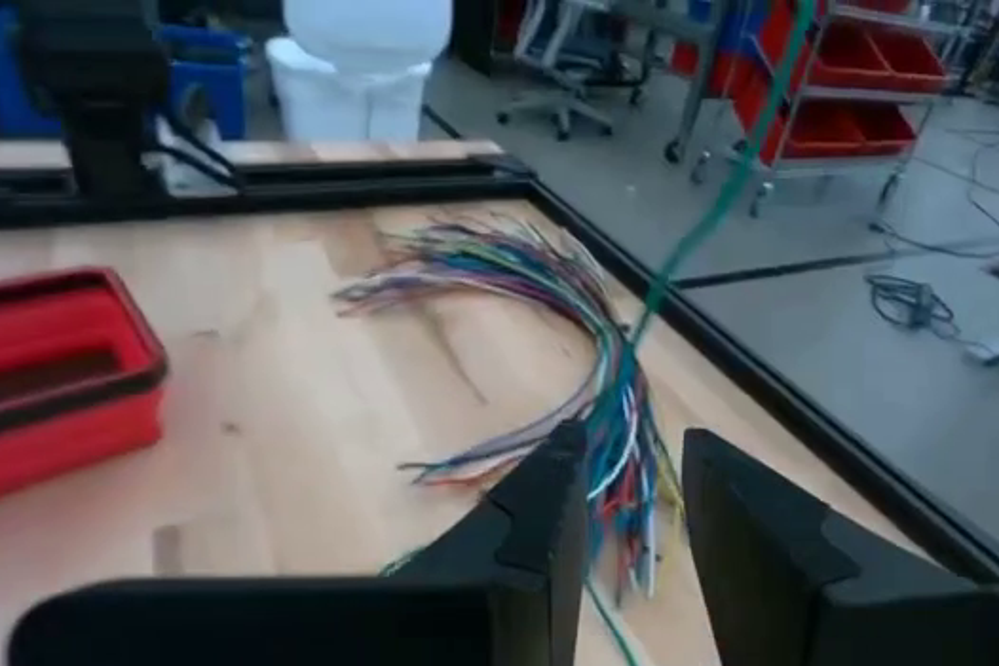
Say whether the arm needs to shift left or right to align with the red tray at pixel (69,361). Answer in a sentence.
To reach the red tray at pixel (69,361), the hand has to go left.
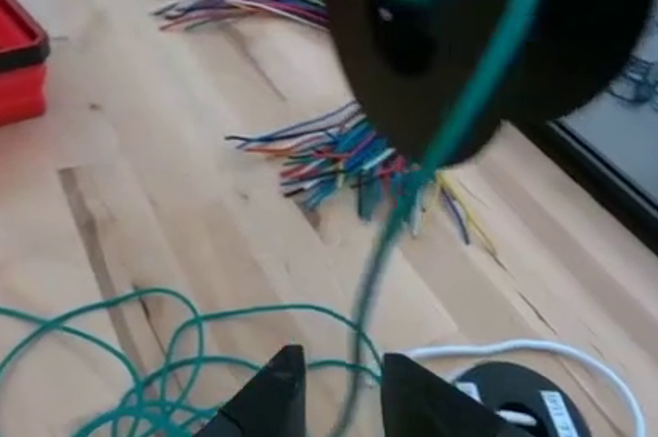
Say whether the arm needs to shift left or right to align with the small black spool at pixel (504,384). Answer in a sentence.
To reach the small black spool at pixel (504,384), the hand has to go right.
